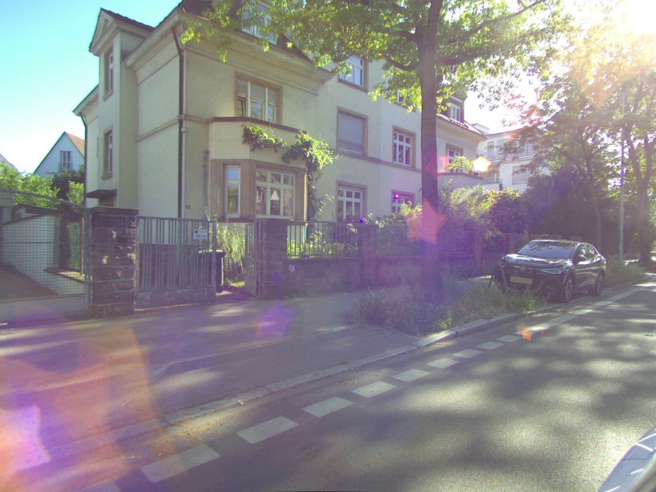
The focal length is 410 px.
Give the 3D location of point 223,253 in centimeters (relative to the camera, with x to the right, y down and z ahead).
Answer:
(-305, 21, 1177)

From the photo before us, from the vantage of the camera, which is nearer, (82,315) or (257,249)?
(82,315)

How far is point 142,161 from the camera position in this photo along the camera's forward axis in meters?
15.7

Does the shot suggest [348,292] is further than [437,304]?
Yes

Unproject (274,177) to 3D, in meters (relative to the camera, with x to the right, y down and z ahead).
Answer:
(-2.31, -2.80, 17.24)

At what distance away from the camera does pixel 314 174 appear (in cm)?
1685

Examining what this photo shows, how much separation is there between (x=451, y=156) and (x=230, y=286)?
1834cm

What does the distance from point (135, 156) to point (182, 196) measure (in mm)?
4562

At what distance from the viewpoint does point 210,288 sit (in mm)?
10424

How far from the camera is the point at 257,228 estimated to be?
30.6ft

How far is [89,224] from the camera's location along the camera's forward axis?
22.4 ft

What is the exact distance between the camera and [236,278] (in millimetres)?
11780

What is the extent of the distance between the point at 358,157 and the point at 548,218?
15.5m

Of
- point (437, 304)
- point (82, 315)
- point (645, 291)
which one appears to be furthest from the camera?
point (645, 291)

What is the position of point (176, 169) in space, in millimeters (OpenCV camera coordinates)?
(-5064, -2454, 13437)

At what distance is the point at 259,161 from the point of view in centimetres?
1351

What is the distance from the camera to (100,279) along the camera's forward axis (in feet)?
22.4

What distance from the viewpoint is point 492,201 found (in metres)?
24.4

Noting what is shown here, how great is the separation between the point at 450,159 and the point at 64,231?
23882 mm

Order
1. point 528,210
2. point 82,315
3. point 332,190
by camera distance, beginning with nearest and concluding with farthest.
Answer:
point 82,315 → point 332,190 → point 528,210

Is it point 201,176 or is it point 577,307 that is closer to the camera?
point 577,307

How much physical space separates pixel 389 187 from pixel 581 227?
14.3 metres

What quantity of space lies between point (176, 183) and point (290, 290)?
21.0 feet
